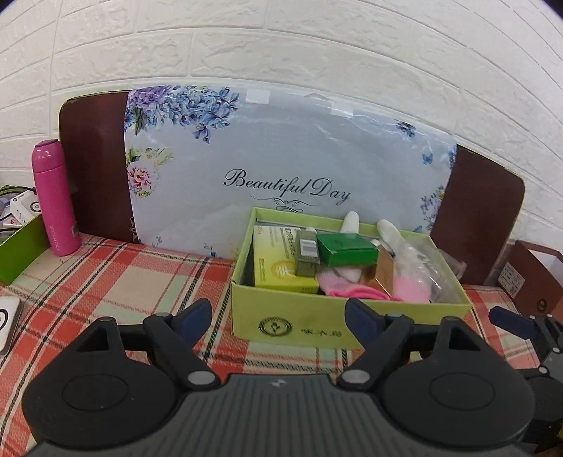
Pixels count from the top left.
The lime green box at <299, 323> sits 257 millimetres from the camera.
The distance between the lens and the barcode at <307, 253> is 268 millimetres.
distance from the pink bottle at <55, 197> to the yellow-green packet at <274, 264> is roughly 364 millimetres
